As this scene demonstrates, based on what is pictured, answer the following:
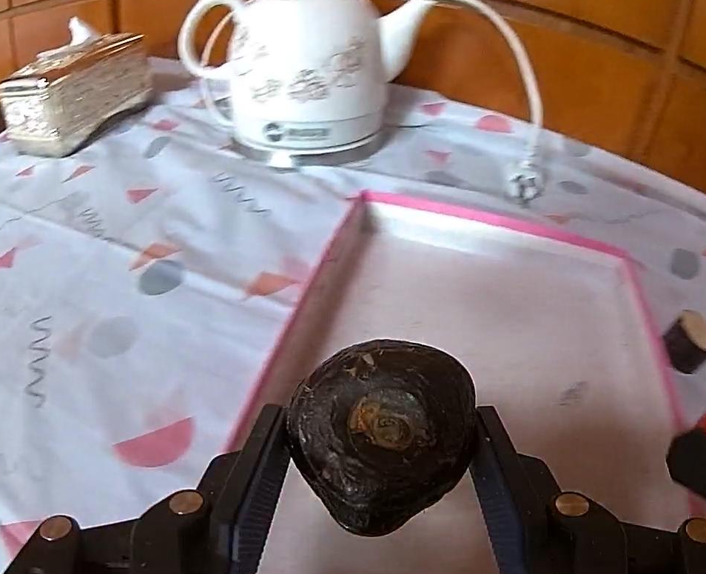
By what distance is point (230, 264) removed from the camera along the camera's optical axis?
0.916 ft

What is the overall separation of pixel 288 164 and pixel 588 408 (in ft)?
1.028

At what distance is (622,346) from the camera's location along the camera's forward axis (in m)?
0.238

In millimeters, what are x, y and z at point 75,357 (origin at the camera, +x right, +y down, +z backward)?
(-152, 37, -213)

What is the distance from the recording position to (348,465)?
97mm

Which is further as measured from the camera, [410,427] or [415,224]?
[415,224]

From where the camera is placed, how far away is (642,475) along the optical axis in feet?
0.569

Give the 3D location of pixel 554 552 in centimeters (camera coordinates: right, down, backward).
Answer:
(3.5, 4.7, -6.4)

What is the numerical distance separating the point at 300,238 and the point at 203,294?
8.0cm

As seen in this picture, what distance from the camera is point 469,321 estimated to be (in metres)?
0.249

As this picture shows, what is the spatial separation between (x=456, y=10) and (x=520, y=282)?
12.80 inches

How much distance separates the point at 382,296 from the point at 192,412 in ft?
0.404

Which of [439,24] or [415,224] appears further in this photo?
[439,24]

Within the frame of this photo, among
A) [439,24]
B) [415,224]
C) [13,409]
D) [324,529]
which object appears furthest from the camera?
[439,24]

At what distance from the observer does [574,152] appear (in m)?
0.416

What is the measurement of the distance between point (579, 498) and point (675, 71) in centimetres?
49.7

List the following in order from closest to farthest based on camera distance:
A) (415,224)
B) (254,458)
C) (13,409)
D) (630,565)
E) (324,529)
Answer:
1. (630,565)
2. (254,458)
3. (324,529)
4. (13,409)
5. (415,224)

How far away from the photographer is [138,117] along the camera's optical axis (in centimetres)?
47.9

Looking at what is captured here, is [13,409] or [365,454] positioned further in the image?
[13,409]

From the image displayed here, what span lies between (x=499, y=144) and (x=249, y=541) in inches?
17.54

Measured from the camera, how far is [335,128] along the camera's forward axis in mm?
376

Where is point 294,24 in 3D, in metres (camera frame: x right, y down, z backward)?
(-0.049, -0.212, -0.322)

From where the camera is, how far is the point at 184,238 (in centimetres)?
29.6
